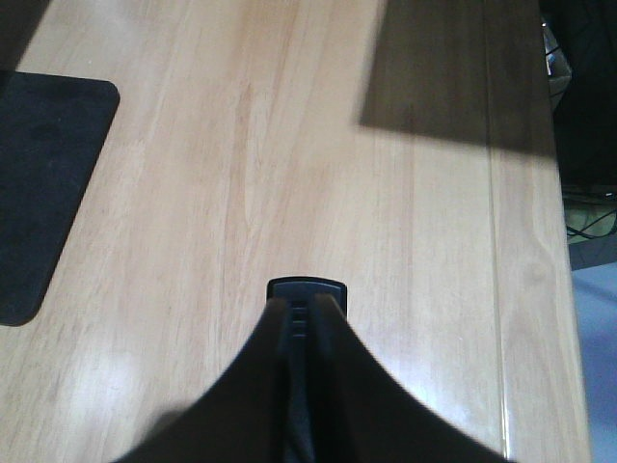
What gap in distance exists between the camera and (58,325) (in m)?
0.268

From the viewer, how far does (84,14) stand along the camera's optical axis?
1.230ft

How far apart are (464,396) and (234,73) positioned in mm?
250

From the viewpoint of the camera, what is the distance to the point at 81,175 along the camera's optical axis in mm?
302

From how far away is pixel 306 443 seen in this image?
177 millimetres

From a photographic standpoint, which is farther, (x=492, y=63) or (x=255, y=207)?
(x=492, y=63)

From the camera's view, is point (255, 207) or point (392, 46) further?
point (392, 46)

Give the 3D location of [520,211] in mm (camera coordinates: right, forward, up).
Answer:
(131, 283, 0)

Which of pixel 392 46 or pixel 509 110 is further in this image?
pixel 392 46

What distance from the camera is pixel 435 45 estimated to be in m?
0.343

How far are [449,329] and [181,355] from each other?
0.470ft

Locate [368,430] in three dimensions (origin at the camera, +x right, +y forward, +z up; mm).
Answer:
(10, 65, -29)

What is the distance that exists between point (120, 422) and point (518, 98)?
30.7 centimetres

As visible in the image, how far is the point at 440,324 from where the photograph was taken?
0.257 meters

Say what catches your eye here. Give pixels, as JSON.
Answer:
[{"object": "stapler", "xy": [307, 287]}]

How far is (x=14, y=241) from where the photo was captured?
28.1cm

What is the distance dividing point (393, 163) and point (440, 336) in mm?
108

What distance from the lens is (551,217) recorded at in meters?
0.280
